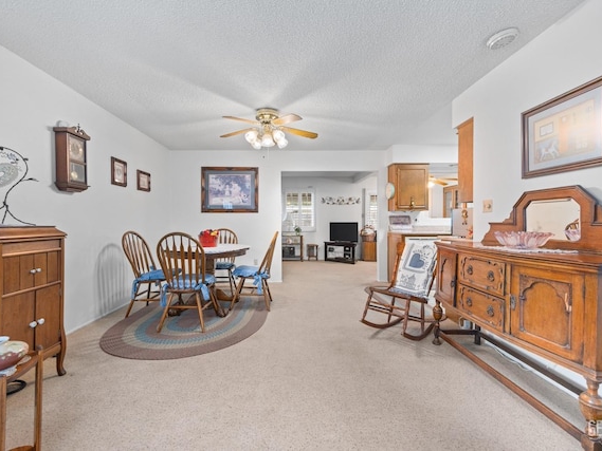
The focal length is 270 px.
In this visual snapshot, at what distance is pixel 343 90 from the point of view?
265 centimetres

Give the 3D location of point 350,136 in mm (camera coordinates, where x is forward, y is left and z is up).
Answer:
(4225, -767, 1395)

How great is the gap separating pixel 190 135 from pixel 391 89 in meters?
2.90

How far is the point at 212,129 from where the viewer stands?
147 inches

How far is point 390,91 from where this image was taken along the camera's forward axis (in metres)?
2.70

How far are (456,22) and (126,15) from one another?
2.06 meters

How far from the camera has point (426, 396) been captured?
171 centimetres

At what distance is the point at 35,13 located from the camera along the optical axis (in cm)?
159

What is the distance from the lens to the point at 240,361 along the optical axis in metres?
2.07

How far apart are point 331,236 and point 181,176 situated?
437 centimetres

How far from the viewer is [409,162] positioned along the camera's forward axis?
485 centimetres

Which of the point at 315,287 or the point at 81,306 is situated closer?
the point at 81,306

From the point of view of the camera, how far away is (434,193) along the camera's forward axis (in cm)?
713

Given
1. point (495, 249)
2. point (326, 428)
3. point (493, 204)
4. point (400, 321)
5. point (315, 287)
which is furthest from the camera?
point (315, 287)

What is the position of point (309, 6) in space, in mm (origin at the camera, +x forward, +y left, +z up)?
(1582, -45, 1294)

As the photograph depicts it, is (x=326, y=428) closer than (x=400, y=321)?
Yes

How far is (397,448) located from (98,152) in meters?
3.78

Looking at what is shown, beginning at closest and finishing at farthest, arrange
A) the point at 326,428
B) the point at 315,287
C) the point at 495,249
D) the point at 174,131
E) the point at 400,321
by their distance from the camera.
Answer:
the point at 326,428, the point at 495,249, the point at 400,321, the point at 174,131, the point at 315,287

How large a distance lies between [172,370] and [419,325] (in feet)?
7.87

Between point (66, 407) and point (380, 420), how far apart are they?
1.82m

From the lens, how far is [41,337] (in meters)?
1.65

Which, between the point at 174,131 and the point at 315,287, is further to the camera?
the point at 315,287

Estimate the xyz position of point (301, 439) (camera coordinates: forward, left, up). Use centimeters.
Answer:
(135, 0, -108)
